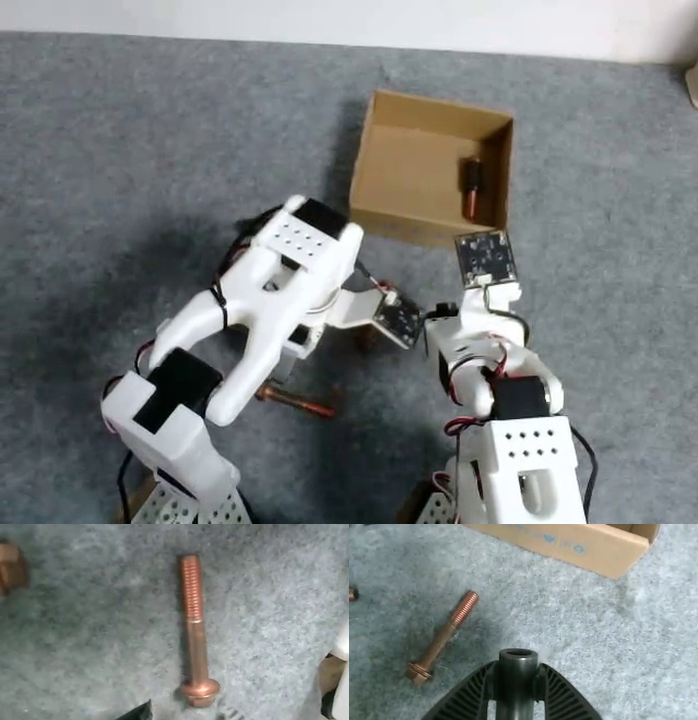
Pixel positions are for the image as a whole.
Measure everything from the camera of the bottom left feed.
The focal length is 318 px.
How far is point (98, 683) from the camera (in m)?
0.156
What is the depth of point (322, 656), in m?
0.185
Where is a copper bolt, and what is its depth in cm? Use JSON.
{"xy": [192, 630], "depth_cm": 15.0}
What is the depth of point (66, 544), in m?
0.126
